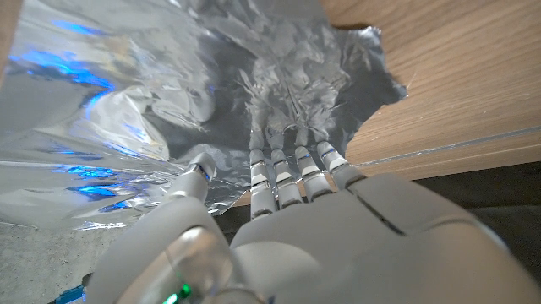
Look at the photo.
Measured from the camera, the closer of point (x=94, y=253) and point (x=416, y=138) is point (x=416, y=138).
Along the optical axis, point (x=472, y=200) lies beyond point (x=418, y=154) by 18 cm.
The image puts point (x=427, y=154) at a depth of 24 cm.
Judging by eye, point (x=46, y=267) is 61 cm from the camera.
